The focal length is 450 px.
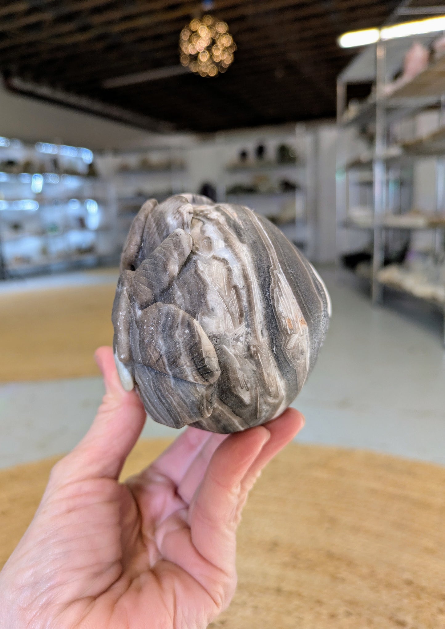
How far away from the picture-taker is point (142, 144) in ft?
29.8

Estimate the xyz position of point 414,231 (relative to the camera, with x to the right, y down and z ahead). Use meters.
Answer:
(1.96, -0.85, 4.61)

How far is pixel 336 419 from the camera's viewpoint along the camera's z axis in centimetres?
164

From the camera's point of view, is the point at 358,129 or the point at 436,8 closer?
the point at 436,8

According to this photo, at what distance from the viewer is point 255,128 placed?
9.70m

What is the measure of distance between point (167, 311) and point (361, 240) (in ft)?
20.5

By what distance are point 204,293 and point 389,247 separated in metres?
4.31

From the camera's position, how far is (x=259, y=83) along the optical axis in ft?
21.7

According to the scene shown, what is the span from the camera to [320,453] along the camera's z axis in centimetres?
140

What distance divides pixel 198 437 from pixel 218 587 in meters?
0.37

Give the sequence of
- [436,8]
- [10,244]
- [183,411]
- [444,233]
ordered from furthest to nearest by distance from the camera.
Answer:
[10,244], [444,233], [436,8], [183,411]

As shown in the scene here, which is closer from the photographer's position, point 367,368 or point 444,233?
point 367,368

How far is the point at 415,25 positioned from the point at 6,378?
2.94m

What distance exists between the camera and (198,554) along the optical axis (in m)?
0.80

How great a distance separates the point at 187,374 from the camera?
69 centimetres

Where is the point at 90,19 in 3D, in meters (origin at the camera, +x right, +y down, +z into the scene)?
(-1.29, -2.88, 4.41)

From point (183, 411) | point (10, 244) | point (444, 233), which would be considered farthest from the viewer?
point (10, 244)

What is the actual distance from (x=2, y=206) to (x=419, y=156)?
5.21 meters

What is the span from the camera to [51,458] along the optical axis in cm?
144

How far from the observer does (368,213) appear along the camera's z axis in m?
4.28

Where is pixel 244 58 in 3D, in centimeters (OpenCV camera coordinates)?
(27, -313, 553)

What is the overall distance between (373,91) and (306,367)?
142 inches
